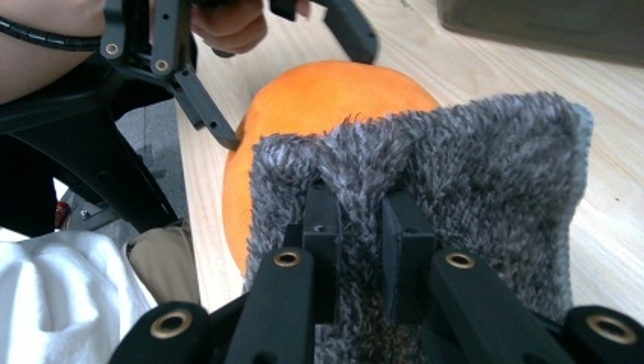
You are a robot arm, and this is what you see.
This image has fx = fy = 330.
Q1. Which of the two, the grey cloth at x=470, y=175 or the orange ball at x=327, y=97, is further from the camera?
A1. the orange ball

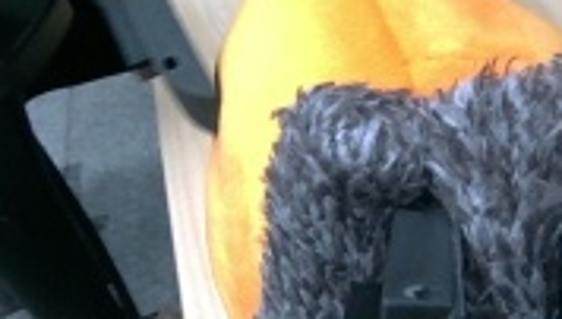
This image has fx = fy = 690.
Q2. Which of the two, the grey fuzzy cloth at x=554, y=228 or the toy at x=348, y=20, is further from the camera?
A2. the toy

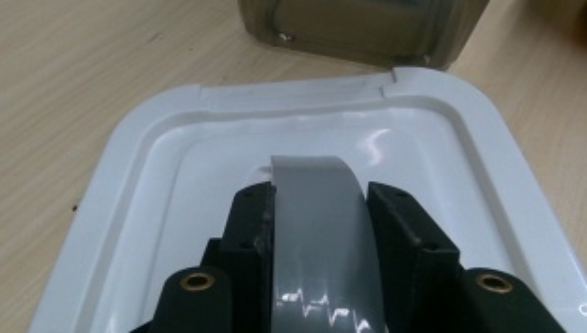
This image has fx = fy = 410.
Q3. Which of the two, the lid at x=171, y=152 or the grey handle strip at x=322, y=274, is further from the camera?
A3. the lid

